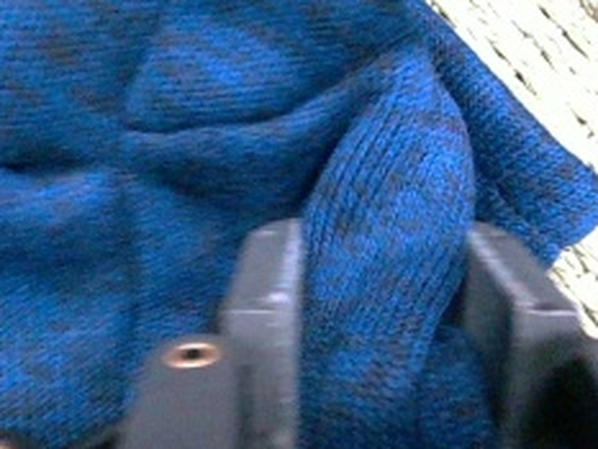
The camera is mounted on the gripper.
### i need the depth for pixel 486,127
It's roughly 104 mm from the lens.

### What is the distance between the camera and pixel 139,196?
Depth: 98 mm.

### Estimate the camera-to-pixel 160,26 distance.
Roughly 113 mm from the viewpoint.

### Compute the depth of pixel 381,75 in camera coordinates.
The camera is 98 mm from pixel 381,75.

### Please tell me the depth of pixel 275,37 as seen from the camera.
I'd say 113 mm.

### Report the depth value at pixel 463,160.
I'd say 95 mm.

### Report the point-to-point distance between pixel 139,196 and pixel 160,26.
Roughly 38 mm in a straight line.

